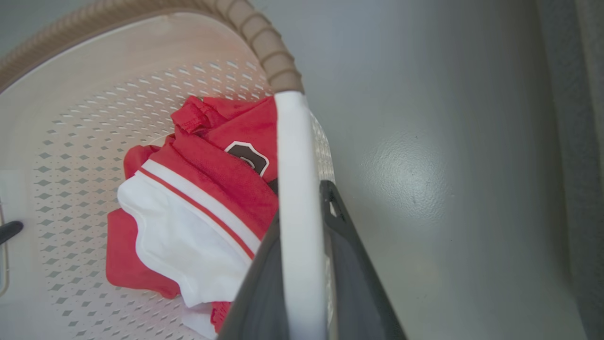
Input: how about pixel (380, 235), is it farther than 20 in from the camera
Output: No
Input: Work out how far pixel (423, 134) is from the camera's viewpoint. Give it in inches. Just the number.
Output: 8.5
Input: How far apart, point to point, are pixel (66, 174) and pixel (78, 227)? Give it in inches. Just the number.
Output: 2.0
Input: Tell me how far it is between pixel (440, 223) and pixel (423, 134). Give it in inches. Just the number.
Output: 3.3
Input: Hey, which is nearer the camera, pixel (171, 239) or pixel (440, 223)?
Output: pixel (171, 239)
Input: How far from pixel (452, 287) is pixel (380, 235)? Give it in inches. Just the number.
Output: 3.0
